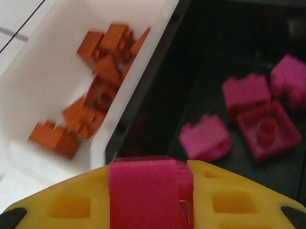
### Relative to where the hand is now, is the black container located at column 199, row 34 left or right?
right

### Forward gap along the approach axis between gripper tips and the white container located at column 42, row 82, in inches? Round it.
6 in

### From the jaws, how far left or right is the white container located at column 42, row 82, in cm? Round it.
left by 10 cm

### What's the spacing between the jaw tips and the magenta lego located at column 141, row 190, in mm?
32 mm

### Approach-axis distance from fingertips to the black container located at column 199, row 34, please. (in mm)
153 mm

